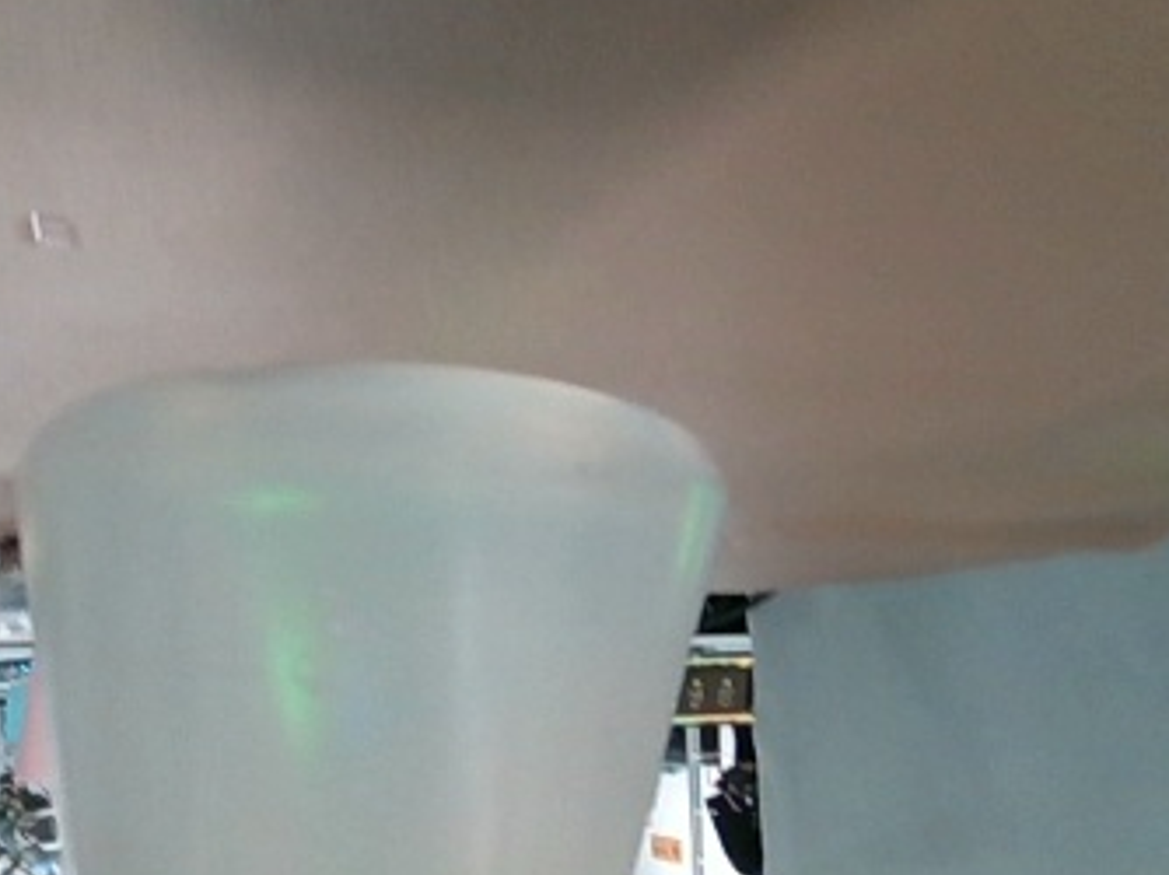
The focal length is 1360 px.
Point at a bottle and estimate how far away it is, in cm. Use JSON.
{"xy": [365, 834], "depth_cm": 11.1}
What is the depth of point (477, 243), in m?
0.256
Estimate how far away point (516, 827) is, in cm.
11.3
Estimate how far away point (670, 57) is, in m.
0.181
